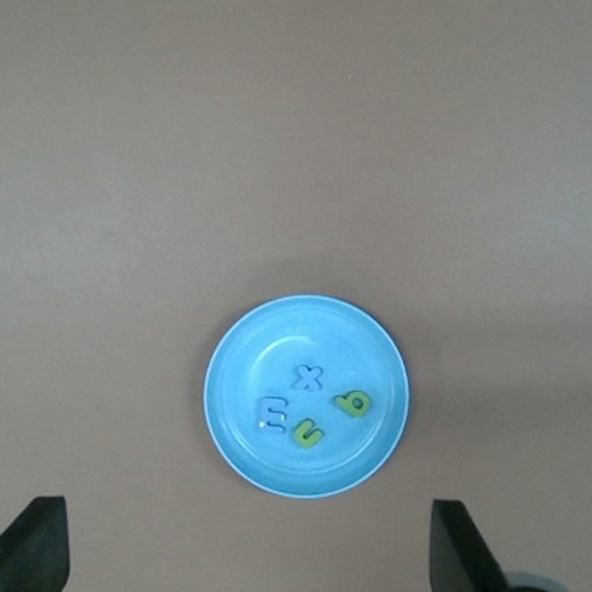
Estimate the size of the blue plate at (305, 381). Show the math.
True size ≈ 19.8 cm
Edges: (205, 396), (407, 396)
Apparent size = 407 - 205 = 202 px
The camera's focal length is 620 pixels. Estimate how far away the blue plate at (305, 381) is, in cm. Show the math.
Distance from the camera = focal length × true size / apparent size = 620 × 19.8 / 202 = 60.8 cm
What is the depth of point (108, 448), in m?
0.622
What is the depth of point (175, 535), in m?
0.627
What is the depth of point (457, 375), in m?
0.628
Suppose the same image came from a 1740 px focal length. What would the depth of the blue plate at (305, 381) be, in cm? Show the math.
Distance from the camera = focal length × true size / apparent size = 1740 × 19.8 / 202 = 170.6 cm
